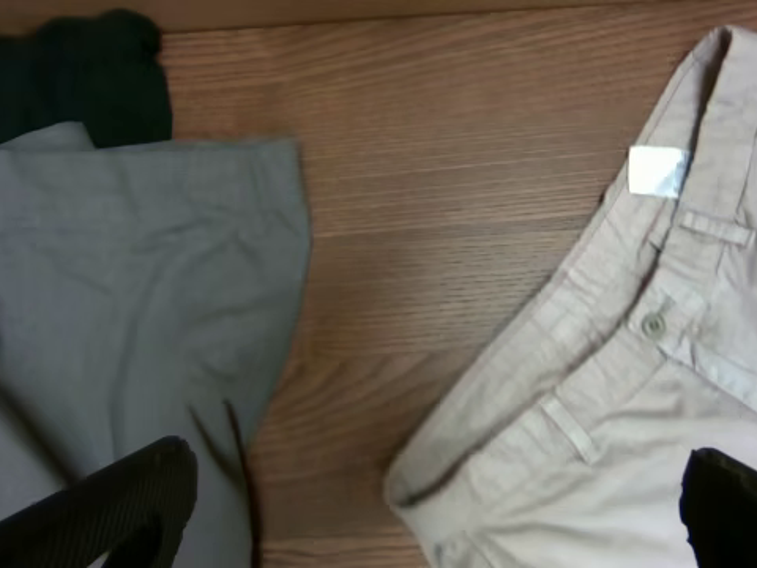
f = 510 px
**Question:** Would you need to slide right to line up with the beige shorts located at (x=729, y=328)? (Y/N)
**Answer:** Y

**Question:** Compute the depth of the beige shorts in camera coordinates.
**Answer:** 0.355 metres

